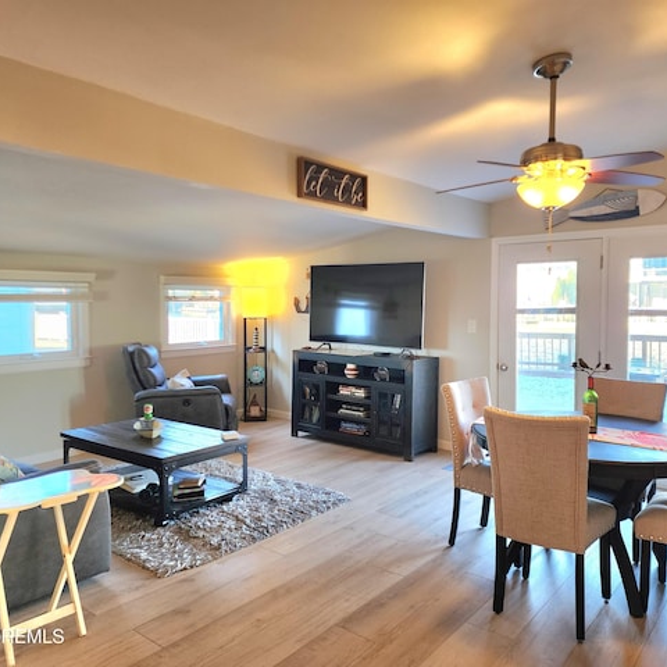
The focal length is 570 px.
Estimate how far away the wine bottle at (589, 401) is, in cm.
301.8
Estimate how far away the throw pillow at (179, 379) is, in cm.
556.2
